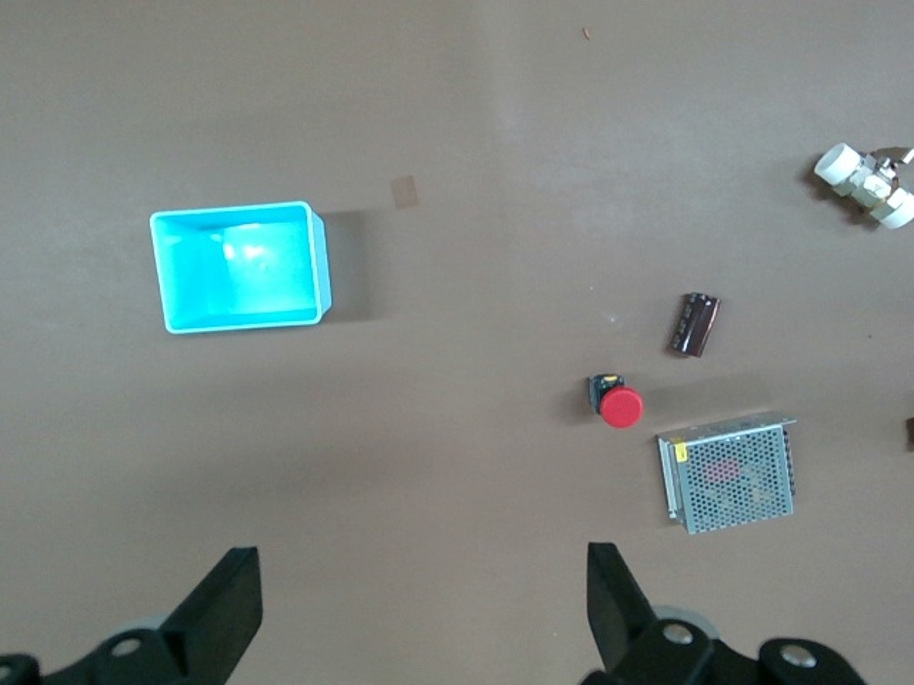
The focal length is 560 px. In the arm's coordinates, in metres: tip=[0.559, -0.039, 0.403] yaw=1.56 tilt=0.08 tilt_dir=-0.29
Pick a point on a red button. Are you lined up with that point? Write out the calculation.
Red button: at (620, 406)
Where the gripper would land: (460, 343)
Offset right in the image: about 0.147 m
Offset up in the image: about -0.049 m
Image right, in the arm's axes = (cos(yaw), sin(yaw)) = (cos(1.56), sin(1.56)) = (0.011, 1.000)
Image up, in the arm's axes = (-sin(yaw), cos(yaw)) = (-1.000, 0.011)
Move = offset right * image right + offset up * image up = 0.147 * (0.011, 1.000) + (-0.049) * (-1.000, 0.011) = (0.051, 0.146) m
Goal = tip + move = (0.559, -0.039) + (0.051, 0.146) = (0.610, 0.107) m
Length of the move = sqrt(0.051^2 + 0.146^2) = 0.155 m
Lined up (within 0.02 m)? 0.155 >= 0.02, so no
